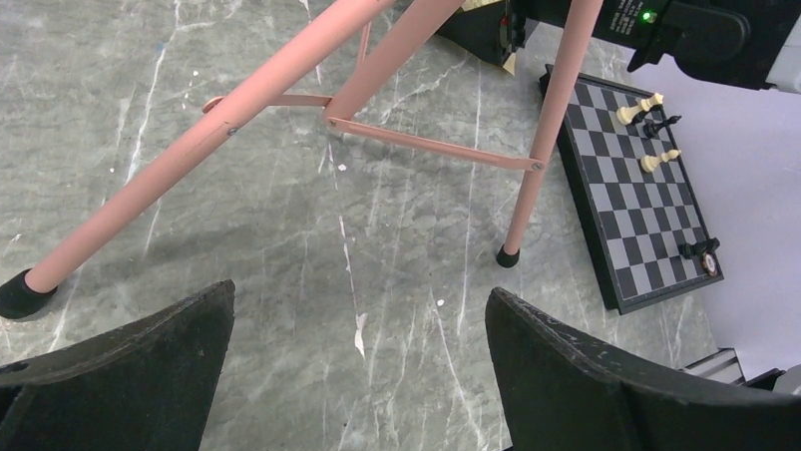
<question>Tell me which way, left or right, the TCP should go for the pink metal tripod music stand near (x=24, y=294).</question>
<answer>Left</answer>
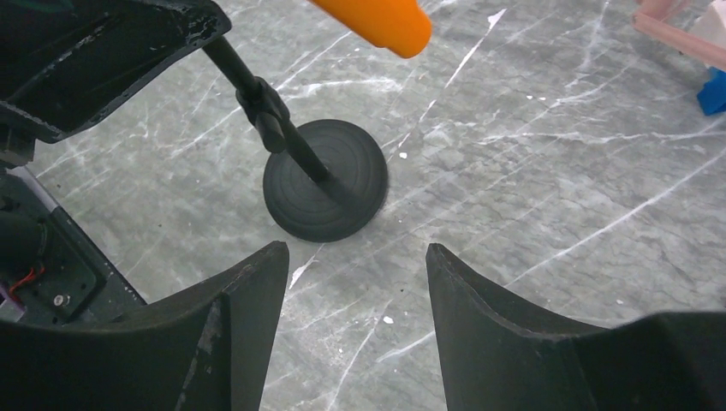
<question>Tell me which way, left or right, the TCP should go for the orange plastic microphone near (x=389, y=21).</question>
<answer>Right</answer>
